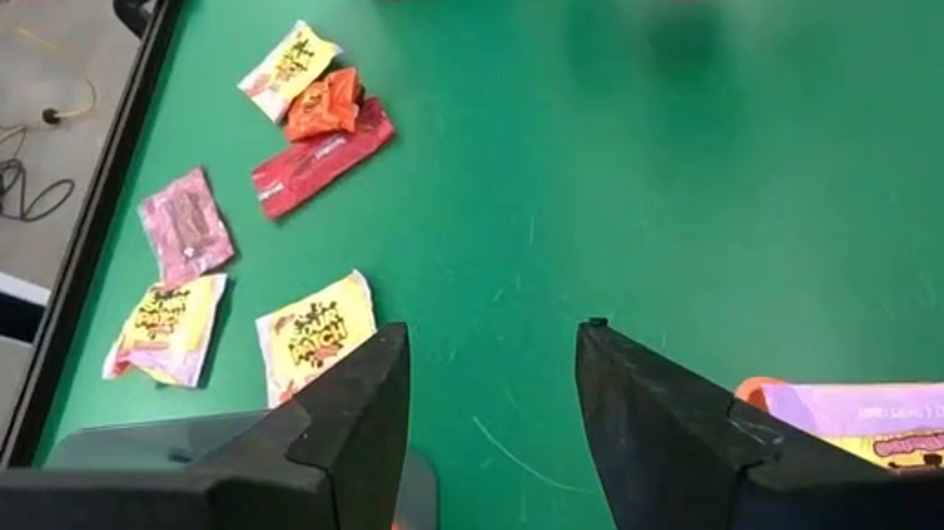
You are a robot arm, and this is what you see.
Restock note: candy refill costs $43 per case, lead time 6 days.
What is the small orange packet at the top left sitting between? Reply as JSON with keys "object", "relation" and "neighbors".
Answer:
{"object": "orange packet", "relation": "between", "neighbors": ["yellow packet", "long red packet"]}
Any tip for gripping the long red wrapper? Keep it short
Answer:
Pinch gently across its narrow width
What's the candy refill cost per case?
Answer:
The candy refill costs $43 per case.
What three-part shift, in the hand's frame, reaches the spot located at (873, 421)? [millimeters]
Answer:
right by 129, down by 63 and forward by 62
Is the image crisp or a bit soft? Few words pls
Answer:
A bit soft, slightly blurry
